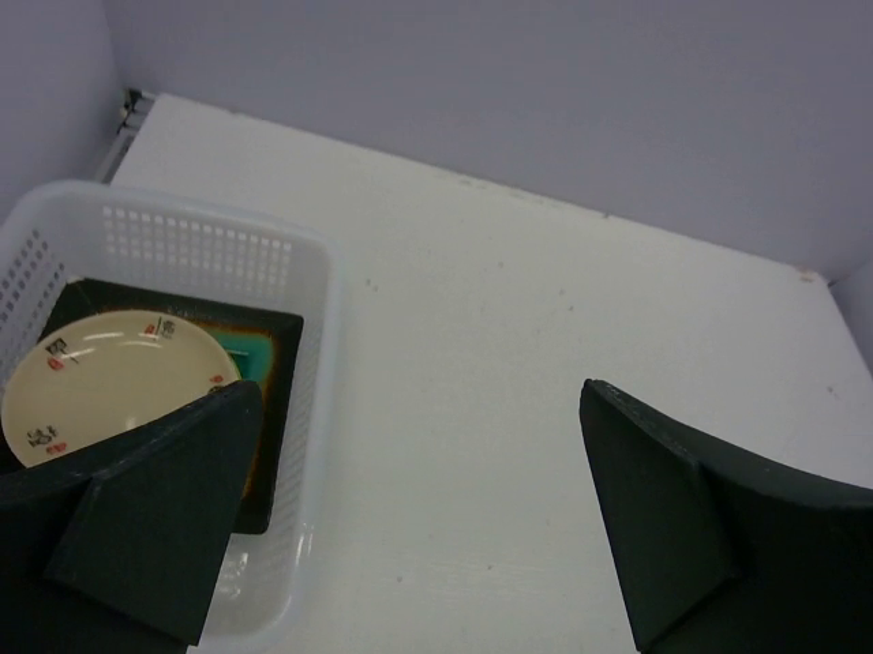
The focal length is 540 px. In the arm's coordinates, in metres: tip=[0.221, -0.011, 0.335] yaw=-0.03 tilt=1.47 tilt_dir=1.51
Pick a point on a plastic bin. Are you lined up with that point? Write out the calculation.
Plastic bin: pixel (131, 237)
Where the gripper would land, going straight down: (302, 581)
Error right in the picture ≈ -0.190 m
Error up in the picture ≈ 0.262 m
Picture right, in the arm's axes = (cos(yaw), sin(yaw)) = (cos(-0.03), sin(-0.03)) = (1.000, -0.030)
Picture up, in the arm's axes = (-sin(yaw), cos(yaw)) = (0.030, 1.000)
Move = error right × picture right + error up × picture up = -0.190 × (1.000, -0.030) + 0.262 × (0.030, 1.000) = (-0.182, 0.268) m
Goal = tip + move = (0.221, -0.011) + (-0.182, 0.268) = (0.039, 0.257) m
Distance to move = √((-0.182)² + 0.268²) = 0.324 m
Lined up (within 0.02 m)? 0.324 ≥ 0.02, so no
